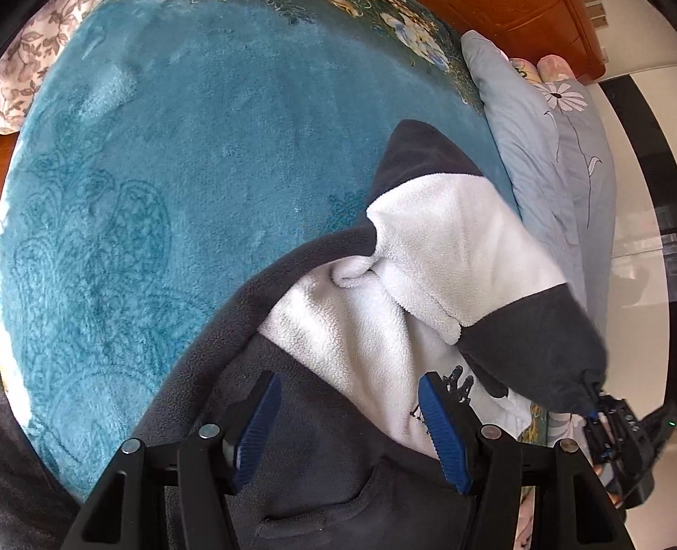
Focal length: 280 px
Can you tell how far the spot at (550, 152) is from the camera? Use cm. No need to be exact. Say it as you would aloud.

Forty-six centimetres

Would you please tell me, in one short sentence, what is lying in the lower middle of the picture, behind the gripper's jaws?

It is a dark grey and white fleece garment.

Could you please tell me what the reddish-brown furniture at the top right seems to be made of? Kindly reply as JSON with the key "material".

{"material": "wood"}

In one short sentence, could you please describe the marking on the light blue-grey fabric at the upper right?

It has a white daisy-like flower with a dark centre.

